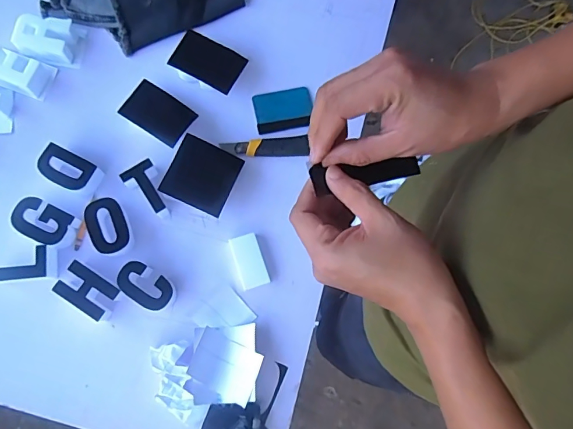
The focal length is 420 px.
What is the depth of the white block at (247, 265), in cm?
65.7
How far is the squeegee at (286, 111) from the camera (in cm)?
72.1
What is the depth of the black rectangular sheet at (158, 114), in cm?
67.5
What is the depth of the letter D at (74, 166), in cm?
65.7
